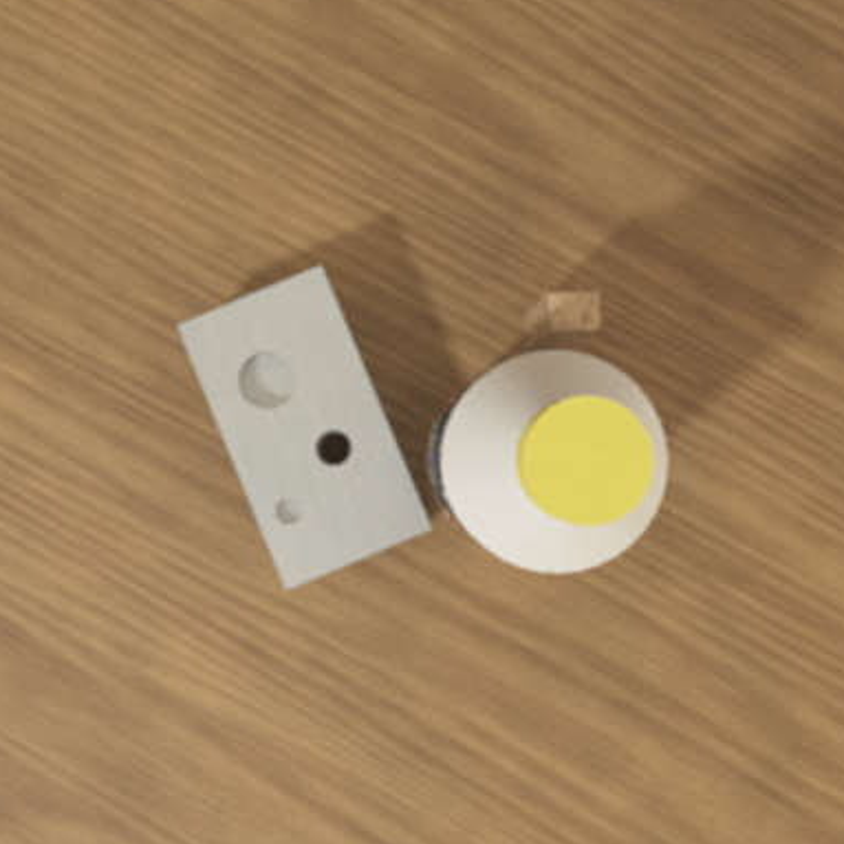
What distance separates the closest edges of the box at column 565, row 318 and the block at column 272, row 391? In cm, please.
6
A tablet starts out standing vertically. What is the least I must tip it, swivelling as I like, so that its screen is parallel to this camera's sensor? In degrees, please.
87
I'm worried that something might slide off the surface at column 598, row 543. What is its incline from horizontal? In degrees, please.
59
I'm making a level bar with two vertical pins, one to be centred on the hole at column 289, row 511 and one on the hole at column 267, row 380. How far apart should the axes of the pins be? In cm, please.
4
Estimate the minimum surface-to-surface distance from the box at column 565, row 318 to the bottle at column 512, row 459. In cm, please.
1
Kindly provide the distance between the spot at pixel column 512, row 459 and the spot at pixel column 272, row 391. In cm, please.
12
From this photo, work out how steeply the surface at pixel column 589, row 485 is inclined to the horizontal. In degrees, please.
0
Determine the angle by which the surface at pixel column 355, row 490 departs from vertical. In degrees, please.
90
